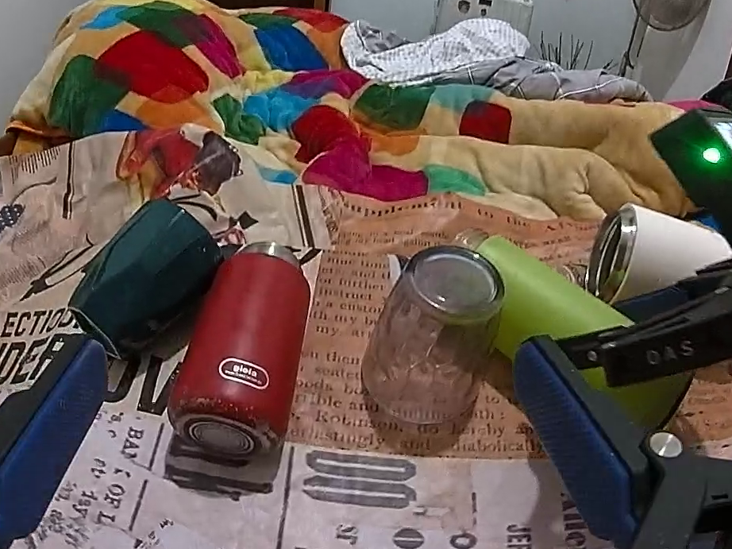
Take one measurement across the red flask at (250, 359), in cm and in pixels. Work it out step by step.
Actual size ≈ 5.8 cm
Endpoints: (188, 342), (298, 373)
Size in the image = √((298 − 188)² + (373 − 342)²) = 114 px
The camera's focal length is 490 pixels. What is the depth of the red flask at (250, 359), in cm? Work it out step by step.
Depth = focal length × actual size ÷ size in the image = 490 × 5.8 ÷ 114 = 24.9 cm
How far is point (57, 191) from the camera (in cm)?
58.1
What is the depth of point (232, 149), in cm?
54.1
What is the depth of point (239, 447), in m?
0.216
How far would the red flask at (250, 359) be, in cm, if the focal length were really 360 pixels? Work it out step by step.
Depth = focal length × actual size ÷ size in the image = 360 × 5.8 ÷ 114 = 18.3 cm
